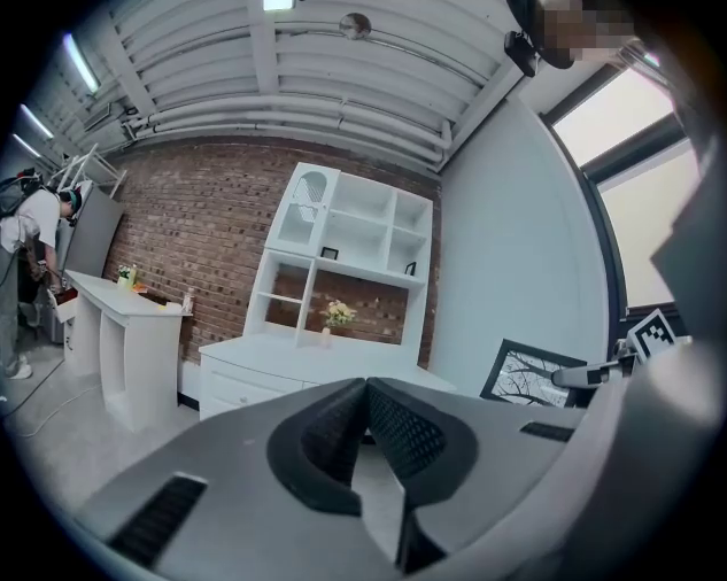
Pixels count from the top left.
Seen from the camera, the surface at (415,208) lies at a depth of 123.5 centimeters.
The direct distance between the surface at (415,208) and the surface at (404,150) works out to 68.6 centimeters.
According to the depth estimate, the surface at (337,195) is 111.7 centimeters from the camera.
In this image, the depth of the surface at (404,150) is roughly 134.2 centimeters.
